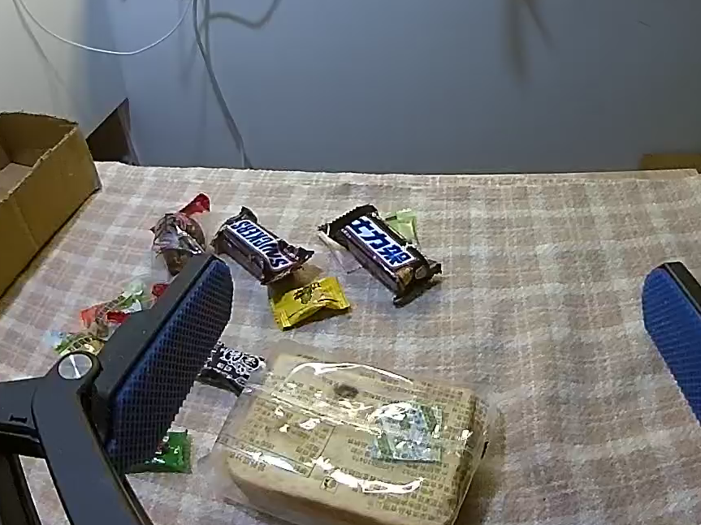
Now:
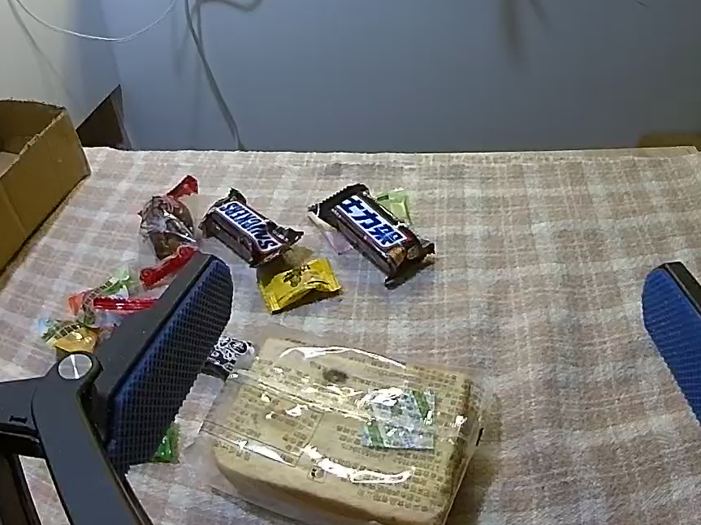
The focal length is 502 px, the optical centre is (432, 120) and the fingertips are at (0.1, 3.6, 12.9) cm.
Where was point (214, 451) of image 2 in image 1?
[228, 462]
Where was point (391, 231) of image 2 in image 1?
[400, 251]
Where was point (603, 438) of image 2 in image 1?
[603, 452]
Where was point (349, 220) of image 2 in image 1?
[359, 240]
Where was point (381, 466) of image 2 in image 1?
[390, 477]
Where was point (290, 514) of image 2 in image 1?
[300, 522]
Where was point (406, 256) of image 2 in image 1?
[414, 275]
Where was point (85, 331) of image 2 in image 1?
[98, 343]
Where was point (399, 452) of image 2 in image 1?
[407, 464]
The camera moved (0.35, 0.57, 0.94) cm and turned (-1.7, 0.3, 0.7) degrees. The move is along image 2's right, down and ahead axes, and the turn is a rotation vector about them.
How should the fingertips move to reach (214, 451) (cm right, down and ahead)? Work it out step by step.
In image 1: (228, 462)
Lens distortion: too large to triangulate
Depth ≈ 16.0 cm
Right of the camera ≈ -9.0 cm
Down from the camera ≈ 13.8 cm
From the fingertips = (right, down, depth) − fingertips = (-9.0, 13.8, 16.0) − (0.1, 3.6, 12.9) = (-9.1, 10.2, 3.1) cm
Between the fingers? no
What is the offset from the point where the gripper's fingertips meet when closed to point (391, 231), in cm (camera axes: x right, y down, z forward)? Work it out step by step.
In image 1: (400, 251)
Lens distortion: small
Corrected for the turn = (400, 251) rotated by (1.7, -0.3, -0.7) degrees = (399, 236)
Parallax in x = 399 − 391 = 8 px, too small to triangulate
Depth ≈ 30.0 cm
Right of the camera ≈ -2.5 cm
Down from the camera ≈ 6.8 cm
From the fingertips = (right, down, depth) − fingertips = (-2.5, 6.8, 30.0) − (0.1, 3.6, 12.9) = (-2.6, 3.2, 17.1) cm
Between the fingers? no
